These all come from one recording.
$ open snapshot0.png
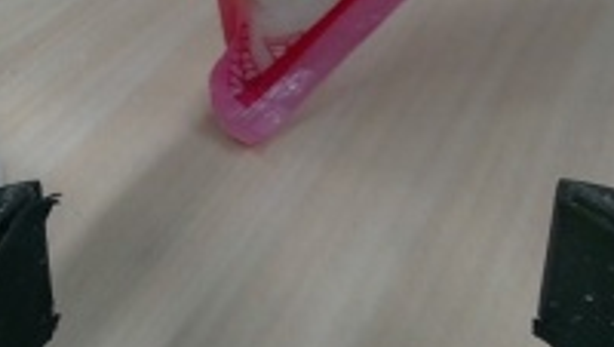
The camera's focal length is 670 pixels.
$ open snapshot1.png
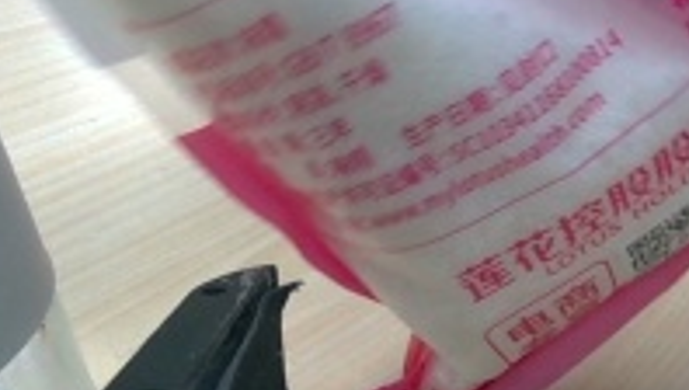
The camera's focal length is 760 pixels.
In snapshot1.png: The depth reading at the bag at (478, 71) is 107mm.
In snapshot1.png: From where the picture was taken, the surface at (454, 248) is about 119mm away.
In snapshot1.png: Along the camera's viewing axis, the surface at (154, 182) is 250mm out.
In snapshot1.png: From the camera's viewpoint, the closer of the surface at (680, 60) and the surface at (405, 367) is the surface at (680, 60).
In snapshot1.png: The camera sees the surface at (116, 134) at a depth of 279mm.
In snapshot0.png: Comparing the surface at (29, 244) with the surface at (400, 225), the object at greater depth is the surface at (400, 225).
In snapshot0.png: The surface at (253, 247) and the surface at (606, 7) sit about 136mm from each other.
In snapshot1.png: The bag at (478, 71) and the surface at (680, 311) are 116mm apart.
